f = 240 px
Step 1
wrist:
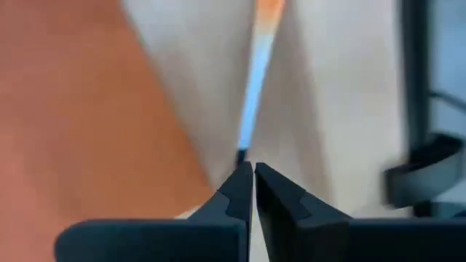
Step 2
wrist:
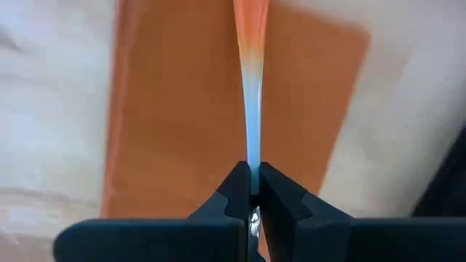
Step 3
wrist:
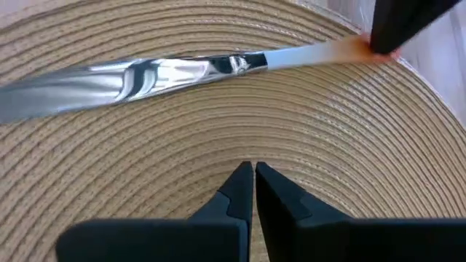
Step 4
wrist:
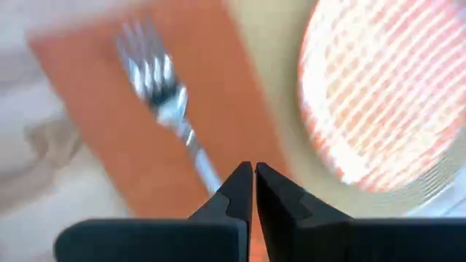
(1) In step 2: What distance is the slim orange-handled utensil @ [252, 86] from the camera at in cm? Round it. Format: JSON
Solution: {"value_cm": 11}
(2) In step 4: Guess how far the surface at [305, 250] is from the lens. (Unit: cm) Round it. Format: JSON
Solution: {"value_cm": 5}
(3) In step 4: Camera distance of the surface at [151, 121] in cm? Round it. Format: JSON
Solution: {"value_cm": 17}
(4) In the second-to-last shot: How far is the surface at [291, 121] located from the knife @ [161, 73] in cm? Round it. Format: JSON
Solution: {"value_cm": 8}
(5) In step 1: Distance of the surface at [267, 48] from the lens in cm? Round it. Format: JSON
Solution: {"value_cm": 11}
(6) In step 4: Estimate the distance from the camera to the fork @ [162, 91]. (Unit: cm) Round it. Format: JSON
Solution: {"value_cm": 17}
